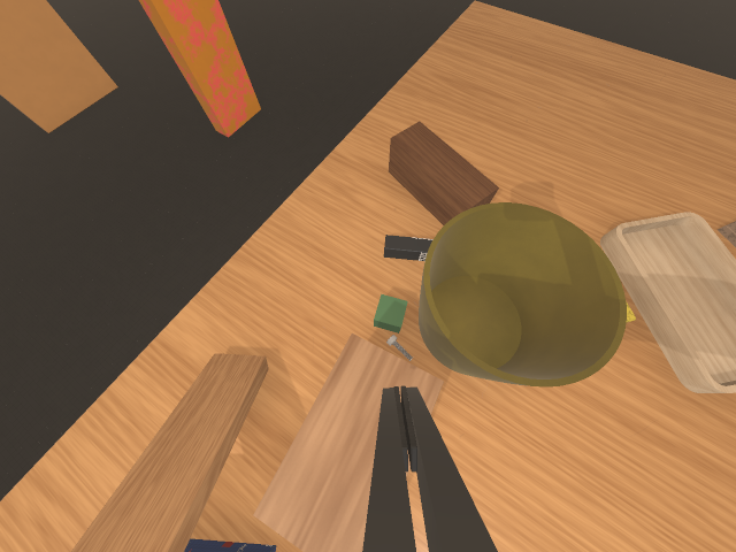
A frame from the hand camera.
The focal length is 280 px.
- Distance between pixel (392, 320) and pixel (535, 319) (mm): 141
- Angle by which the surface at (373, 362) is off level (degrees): 0
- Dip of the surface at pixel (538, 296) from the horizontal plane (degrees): 83
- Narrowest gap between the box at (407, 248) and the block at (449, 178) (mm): 26
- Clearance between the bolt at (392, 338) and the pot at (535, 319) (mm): 18
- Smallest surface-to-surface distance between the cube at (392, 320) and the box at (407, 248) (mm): 57
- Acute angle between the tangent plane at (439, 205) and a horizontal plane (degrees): 90
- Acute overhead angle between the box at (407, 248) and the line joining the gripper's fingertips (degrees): 8
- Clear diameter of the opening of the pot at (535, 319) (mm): 130
